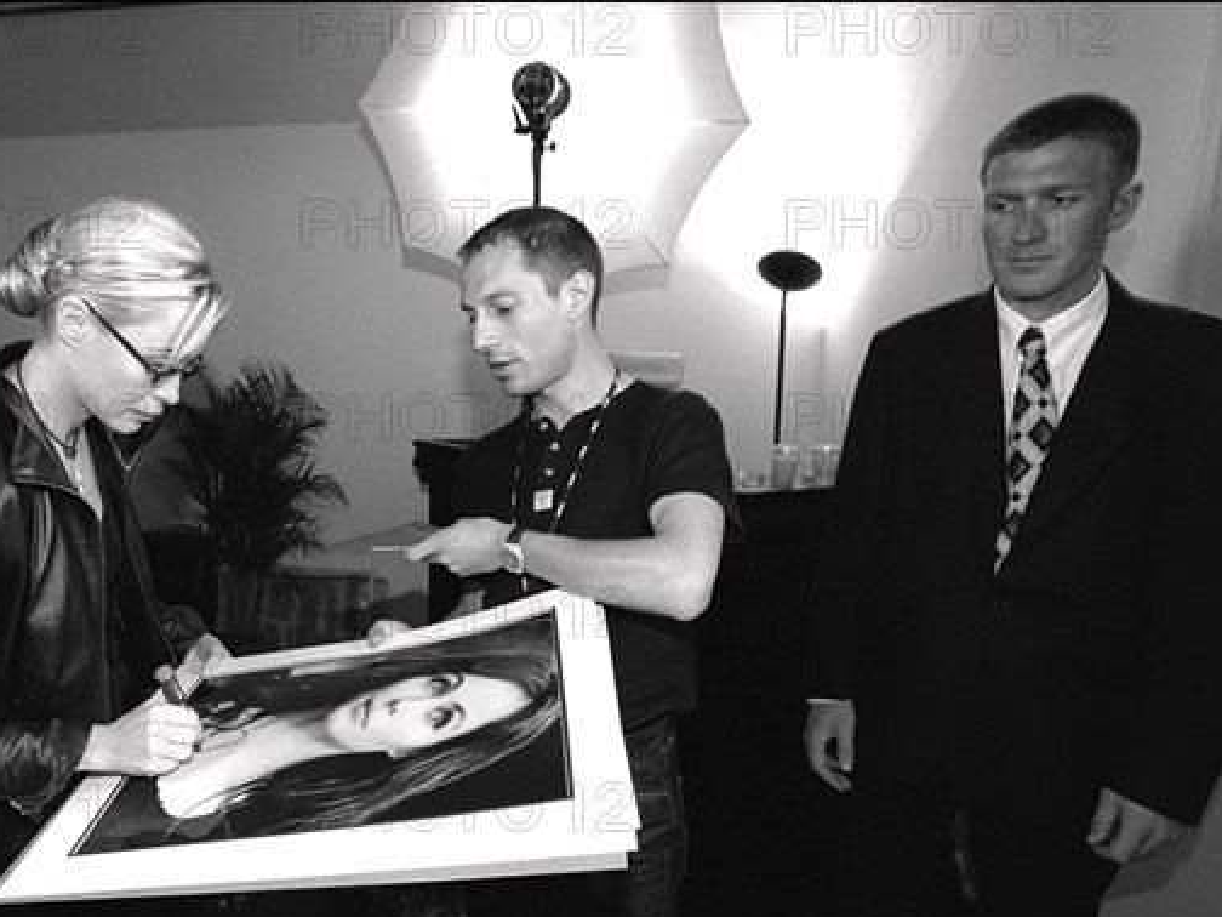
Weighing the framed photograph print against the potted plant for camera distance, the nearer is the framed photograph print.
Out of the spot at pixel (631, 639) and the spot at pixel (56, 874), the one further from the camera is the spot at pixel (631, 639).
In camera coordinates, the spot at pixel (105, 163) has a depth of 6ft.
